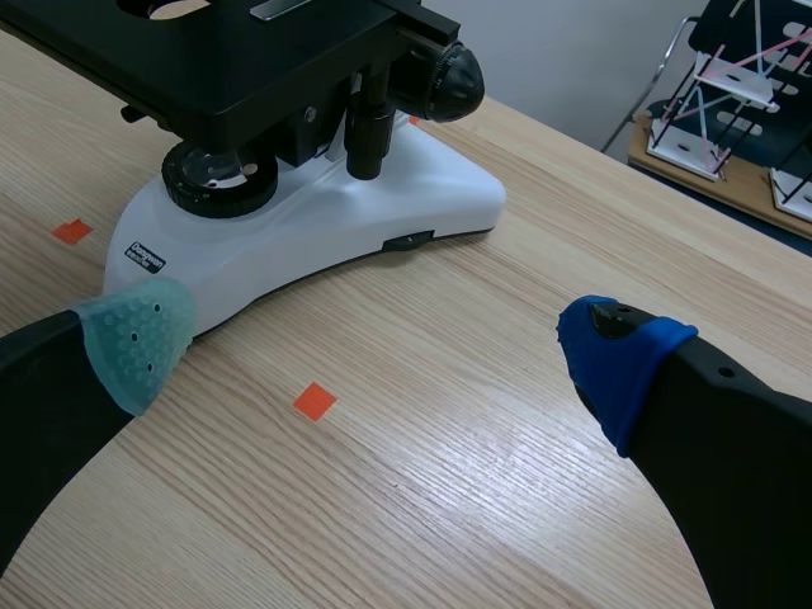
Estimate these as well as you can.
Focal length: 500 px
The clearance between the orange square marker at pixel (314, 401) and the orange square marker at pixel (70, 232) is 7.7 inches.
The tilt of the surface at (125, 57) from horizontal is 2°.
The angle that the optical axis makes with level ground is 55°.
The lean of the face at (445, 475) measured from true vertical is 90°.
